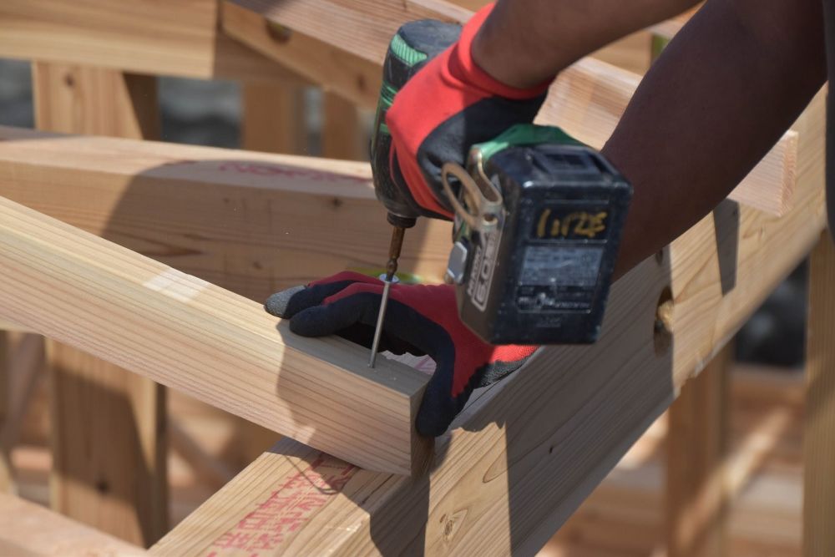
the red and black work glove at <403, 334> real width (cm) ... 9.3
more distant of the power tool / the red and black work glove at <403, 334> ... red and black work glove
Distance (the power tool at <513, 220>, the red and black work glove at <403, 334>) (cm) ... 18.6
